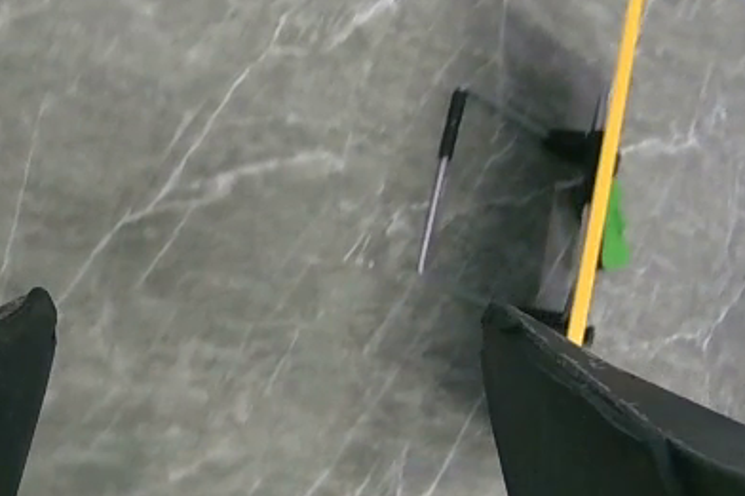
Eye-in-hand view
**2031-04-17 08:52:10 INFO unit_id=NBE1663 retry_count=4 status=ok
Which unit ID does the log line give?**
NBE1663

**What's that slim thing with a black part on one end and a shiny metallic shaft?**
It looks like a small tool with a black handle and a metal shaft, possibly a screwdriver.

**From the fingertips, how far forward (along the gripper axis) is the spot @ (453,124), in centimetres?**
Approximately 33.0 centimeters.

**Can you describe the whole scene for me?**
Two dark gripper fingers reach in from the bottom over a grey, marble-patterned surface with white veins. Toward the right there is a slim tool with a black handle and a metal shaft, along with a long yellow bar, some dark parts and a bright green piece. A soft shadow falls across the surface around them.

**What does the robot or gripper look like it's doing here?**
It seems to be reaching toward some items on a grey surface, perhaps to pick one up.

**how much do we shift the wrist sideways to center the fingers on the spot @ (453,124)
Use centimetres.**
Right by 11.8 centimeters.

